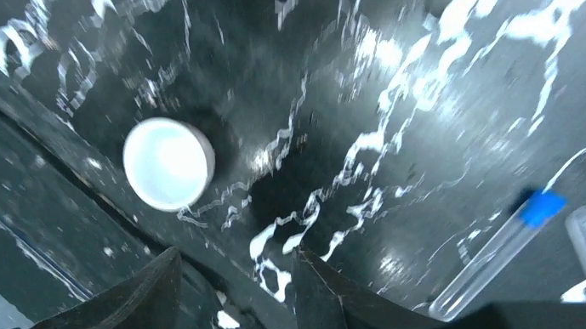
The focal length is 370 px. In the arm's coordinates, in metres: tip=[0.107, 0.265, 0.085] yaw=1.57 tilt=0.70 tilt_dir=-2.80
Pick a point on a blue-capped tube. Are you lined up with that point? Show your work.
Blue-capped tube: pixel (535, 207)
Where the gripper would land if lowered vertically: (260, 209)
Gap right in the picture ≈ 0.138 m
Gap up in the picture ≈ 0.010 m
Picture right, in the arm's axes = (cos(yaw), sin(yaw)) = (cos(1.57), sin(1.57)) = (0.001, 1.000)
Picture up, in the arm's axes = (-sin(yaw), cos(yaw)) = (-1.000, 0.001)
Move = gap right · picture right + gap up · picture up = 0.138 · (0.001, 1.000) + 0.010 · (-1.000, 0.001) = (-0.010, 0.138) m
Target = tip + move = (0.107, 0.265) + (-0.010, 0.138) = (0.097, 0.403) m
Length of the move = √((-0.010)² + 0.138²) = 0.138 m
Lined up (within 0.02 m)? 0.138 ≥ 0.02, so no
